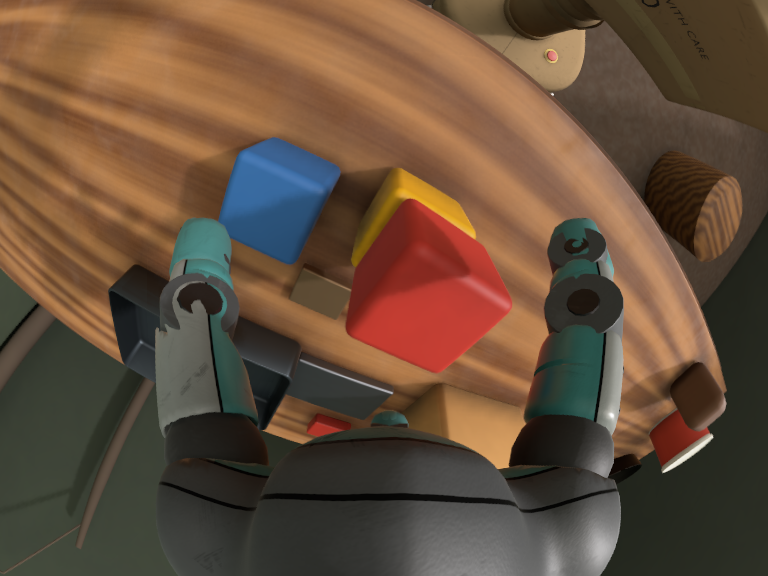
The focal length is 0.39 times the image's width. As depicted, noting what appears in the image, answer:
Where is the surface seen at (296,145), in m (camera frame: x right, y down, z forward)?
(-0.063, -0.103, 0.196)

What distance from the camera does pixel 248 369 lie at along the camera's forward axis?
34.3 centimetres

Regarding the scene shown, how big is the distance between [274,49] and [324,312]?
0.224m

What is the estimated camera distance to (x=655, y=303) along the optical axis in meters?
0.276

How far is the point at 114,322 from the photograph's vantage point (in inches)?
9.57

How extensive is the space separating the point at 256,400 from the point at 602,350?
41.8cm

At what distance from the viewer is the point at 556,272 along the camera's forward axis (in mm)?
84

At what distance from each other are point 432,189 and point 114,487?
94.64 inches

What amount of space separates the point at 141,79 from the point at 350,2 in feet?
0.591

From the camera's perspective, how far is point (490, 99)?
0.173 meters

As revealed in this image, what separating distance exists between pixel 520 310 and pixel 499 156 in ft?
0.512

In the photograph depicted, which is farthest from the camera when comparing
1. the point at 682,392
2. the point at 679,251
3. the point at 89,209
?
the point at 679,251

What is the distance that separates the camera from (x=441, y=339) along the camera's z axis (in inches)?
5.44

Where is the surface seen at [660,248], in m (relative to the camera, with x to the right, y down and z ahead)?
(0.303, -0.043, 0.231)

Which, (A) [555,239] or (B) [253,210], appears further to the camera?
(B) [253,210]

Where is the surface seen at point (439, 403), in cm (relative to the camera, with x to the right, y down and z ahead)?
(6.3, 13.2, 32.4)

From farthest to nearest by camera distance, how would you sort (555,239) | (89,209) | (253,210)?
1. (89,209)
2. (253,210)
3. (555,239)

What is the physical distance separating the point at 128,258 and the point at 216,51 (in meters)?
0.239

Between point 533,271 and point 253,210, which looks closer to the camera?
point 253,210

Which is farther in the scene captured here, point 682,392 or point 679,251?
point 679,251

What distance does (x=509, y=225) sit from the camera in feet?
0.755

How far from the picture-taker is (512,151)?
194 mm

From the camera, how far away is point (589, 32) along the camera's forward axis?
0.689 m
